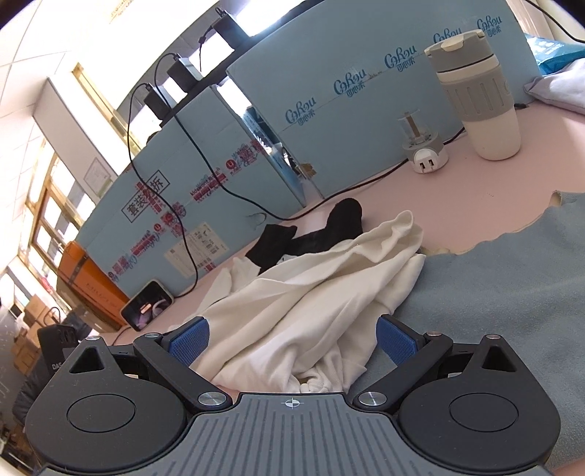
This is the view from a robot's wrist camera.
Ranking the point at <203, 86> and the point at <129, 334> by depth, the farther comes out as the point at <129, 334>.
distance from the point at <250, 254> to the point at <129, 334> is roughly 48.2 cm
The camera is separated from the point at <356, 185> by 41.8 cm.
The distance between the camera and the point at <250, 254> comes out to 42.8 cm.
